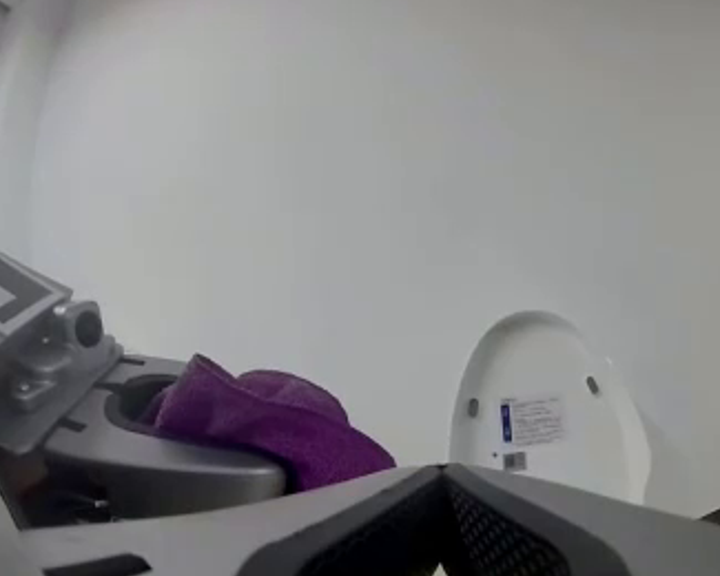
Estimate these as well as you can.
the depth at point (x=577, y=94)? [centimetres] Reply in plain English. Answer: Point (x=577, y=94) appears at a camera distance of 65.6 centimetres.
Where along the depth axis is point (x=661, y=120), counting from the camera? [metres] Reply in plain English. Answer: Point (x=661, y=120) is at a depth of 0.626 metres.
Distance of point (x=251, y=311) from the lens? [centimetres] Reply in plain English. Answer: The range from the camera to point (x=251, y=311) is 72.4 centimetres.
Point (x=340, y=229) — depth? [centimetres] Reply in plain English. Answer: In this image, the depth of point (x=340, y=229) is roughly 70.7 centimetres.
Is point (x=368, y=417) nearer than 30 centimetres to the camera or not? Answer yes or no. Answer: no
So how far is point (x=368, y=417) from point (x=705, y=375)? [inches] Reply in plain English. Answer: Point (x=705, y=375) lies at a distance from point (x=368, y=417) of about 38.2 inches.
